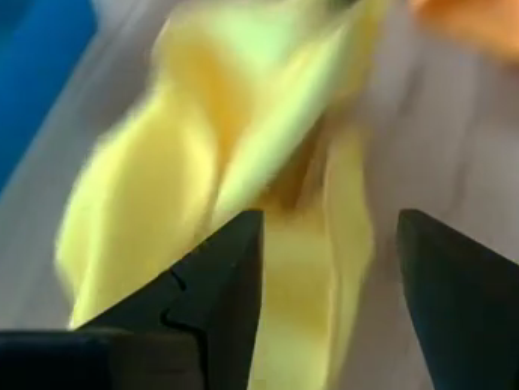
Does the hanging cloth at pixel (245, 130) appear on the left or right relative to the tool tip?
Left

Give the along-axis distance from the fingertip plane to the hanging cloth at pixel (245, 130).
0.092 metres

